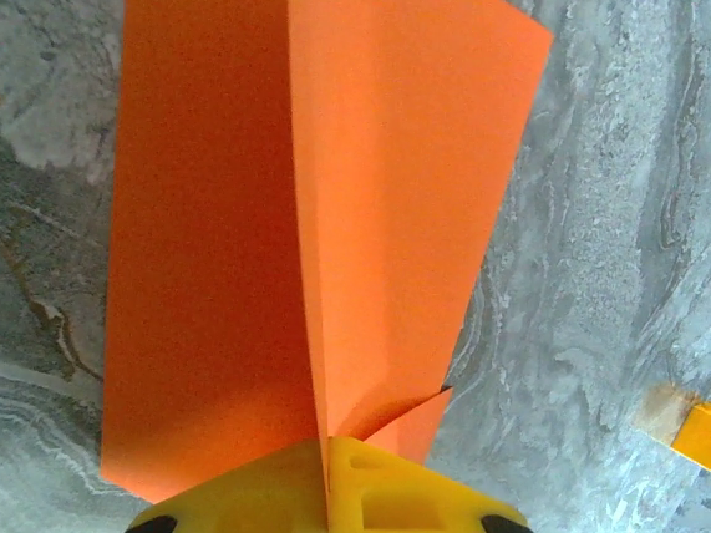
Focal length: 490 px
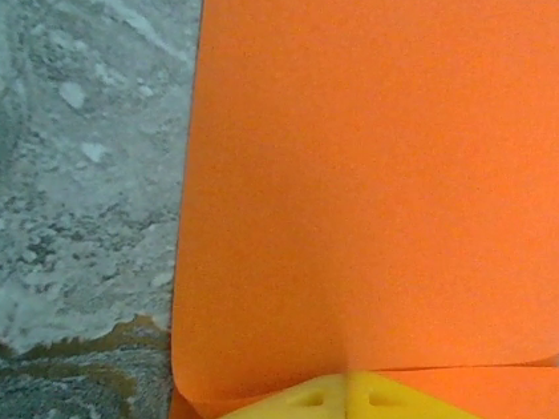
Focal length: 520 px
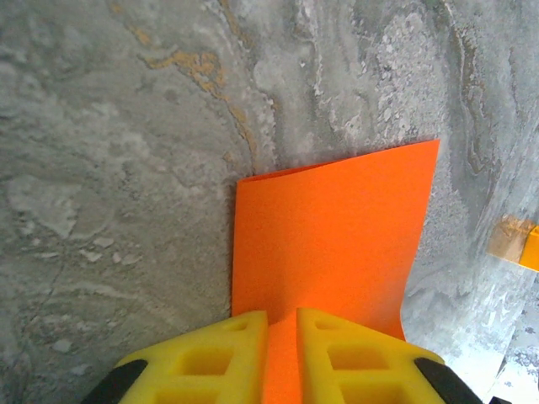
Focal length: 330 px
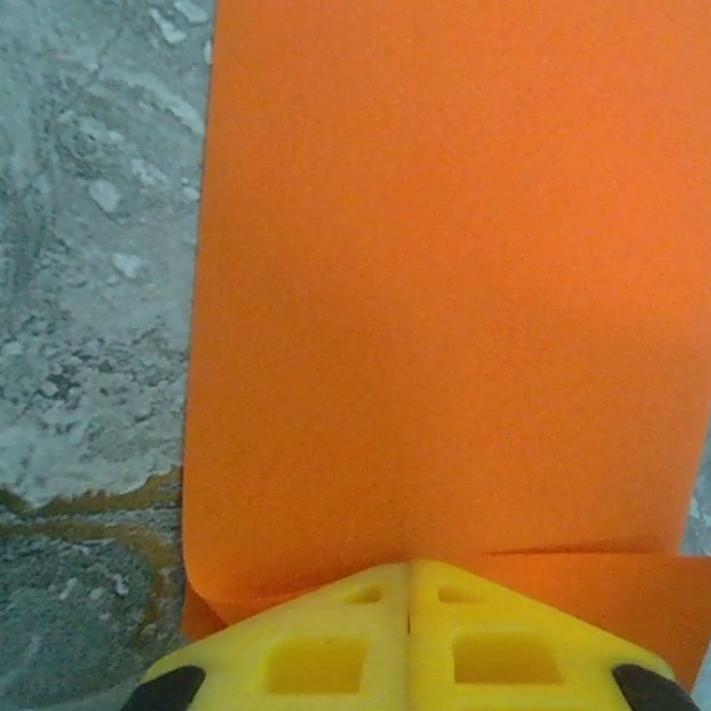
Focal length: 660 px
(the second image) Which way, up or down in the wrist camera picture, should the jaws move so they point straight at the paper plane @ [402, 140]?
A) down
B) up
B
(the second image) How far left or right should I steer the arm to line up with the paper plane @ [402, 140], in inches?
0.4in to the right
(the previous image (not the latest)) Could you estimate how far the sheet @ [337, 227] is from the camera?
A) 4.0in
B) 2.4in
A
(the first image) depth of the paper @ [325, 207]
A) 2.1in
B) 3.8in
B
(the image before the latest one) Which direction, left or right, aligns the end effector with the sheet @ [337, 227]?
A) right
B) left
A
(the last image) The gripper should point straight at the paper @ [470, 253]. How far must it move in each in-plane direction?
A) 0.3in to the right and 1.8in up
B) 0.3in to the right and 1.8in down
A
